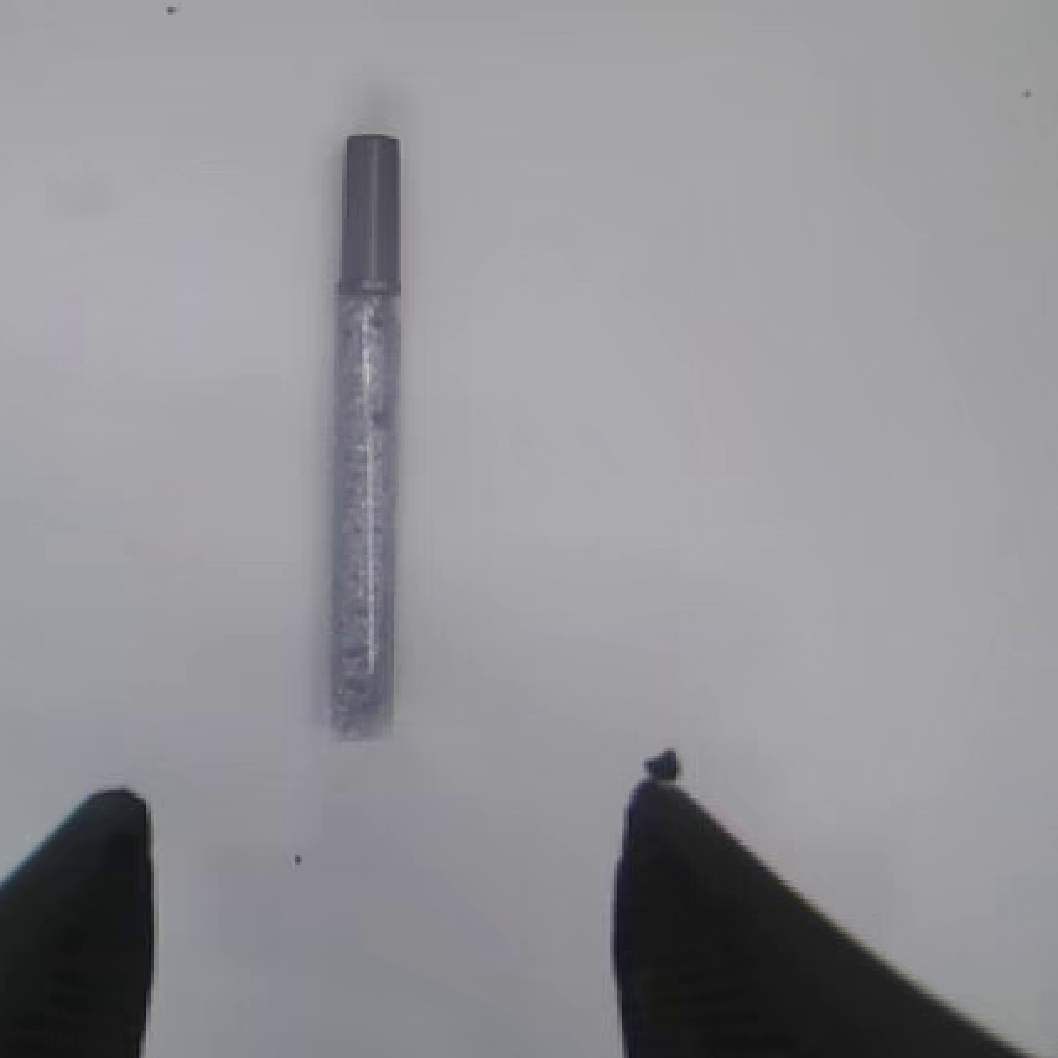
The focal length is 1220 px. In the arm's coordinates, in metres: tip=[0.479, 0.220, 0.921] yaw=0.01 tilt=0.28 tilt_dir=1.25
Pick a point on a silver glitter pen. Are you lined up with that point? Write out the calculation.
Silver glitter pen: pixel (370, 241)
Spot straight below the gripper: (314, 642)
Gap right in the image ~ 0.011 m
Gap up in the image ~ 0.087 m
Image right, in the arm's axes = (cos(yaw), sin(yaw)) = (cos(0.01), sin(0.01)) = (1.000, 0.010)
Image up, in the arm's axes = (-sin(yaw), cos(yaw)) = (-0.010, 1.000)
Move = gap right * image right + gap up * image up = 0.011 * (1.000, 0.010) + 0.087 * (-0.010, 1.000) = (0.010, 0.087) m
Target = tip + move = (0.479, 0.220) + (0.010, 0.087) = (0.489, 0.307) m
Distance to move = sqrt(0.010**2 + 0.087**2) = 0.088 m
Lined up (within 0.02 m)? 0.088 >= 0.02, so no
